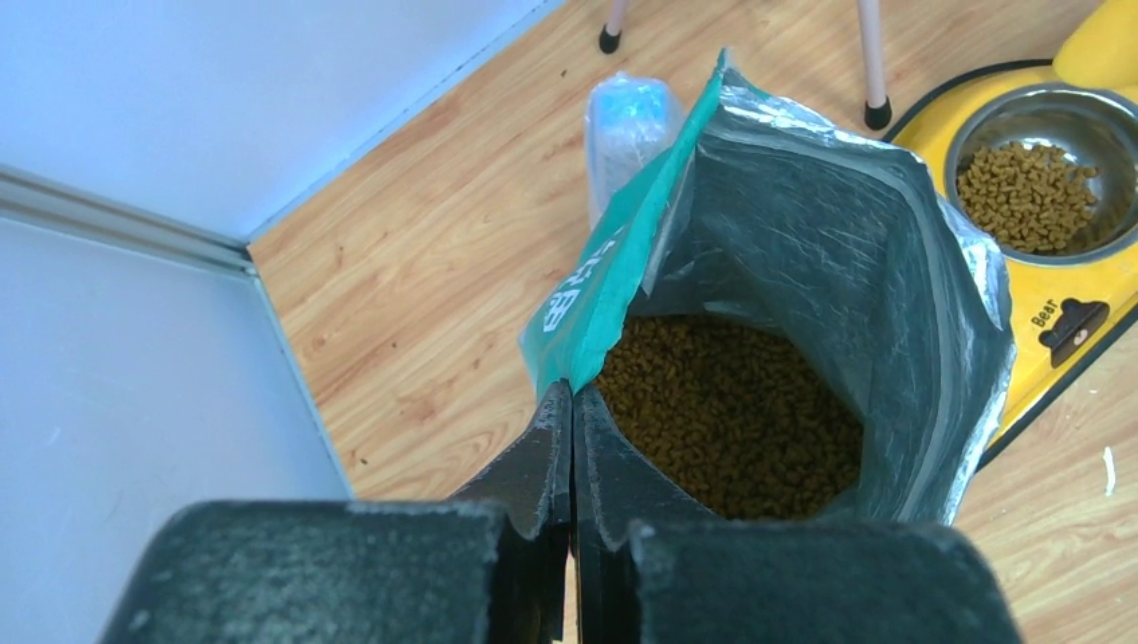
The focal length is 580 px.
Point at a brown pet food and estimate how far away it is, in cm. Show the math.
Position in the image: (1029, 200)
Endpoints: (957, 191), (1093, 205)
Size in the image = sqrt((1093 - 957)^2 + (205 - 191)^2) = 137 px
True size ≈ 9.6 cm
Depth = focal length * true size / size in the image = 580 * 9.6 / 137 = 40.6 cm
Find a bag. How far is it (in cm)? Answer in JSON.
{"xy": [780, 228], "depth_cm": 18.2}
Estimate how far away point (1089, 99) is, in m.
0.403
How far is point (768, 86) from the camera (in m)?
0.510
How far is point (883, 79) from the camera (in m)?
0.437
